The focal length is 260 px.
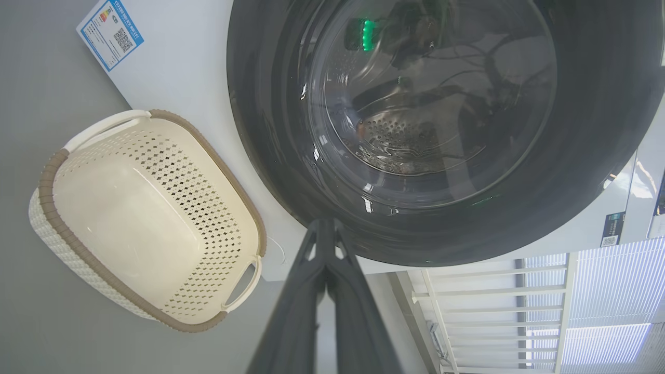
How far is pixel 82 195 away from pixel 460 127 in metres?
0.54

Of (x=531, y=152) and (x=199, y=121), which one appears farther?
(x=199, y=121)

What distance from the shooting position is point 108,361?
0.32 meters

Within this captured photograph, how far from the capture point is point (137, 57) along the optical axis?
0.36 metres

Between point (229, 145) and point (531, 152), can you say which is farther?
point (229, 145)

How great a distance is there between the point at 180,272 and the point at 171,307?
7.6 centimetres

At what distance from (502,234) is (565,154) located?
0.12 meters

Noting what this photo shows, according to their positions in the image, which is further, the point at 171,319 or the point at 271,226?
the point at 271,226

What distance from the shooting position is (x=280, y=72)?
30.4 centimetres

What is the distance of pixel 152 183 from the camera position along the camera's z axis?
44.1cm

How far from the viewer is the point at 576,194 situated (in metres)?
0.29

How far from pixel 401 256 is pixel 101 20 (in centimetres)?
56.6

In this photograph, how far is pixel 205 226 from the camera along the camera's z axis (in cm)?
48.8

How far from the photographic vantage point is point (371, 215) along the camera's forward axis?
385mm

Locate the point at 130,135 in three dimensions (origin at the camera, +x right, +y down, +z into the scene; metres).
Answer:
(-0.289, -0.065, 0.354)

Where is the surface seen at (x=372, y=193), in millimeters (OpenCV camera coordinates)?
(62, 20, 396)

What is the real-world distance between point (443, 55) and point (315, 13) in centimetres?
16.0

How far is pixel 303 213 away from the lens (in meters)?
0.40

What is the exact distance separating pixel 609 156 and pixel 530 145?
0.07 meters

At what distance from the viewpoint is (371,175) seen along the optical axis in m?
0.40

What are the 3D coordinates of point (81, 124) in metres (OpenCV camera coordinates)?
(-0.378, -0.085, 0.365)
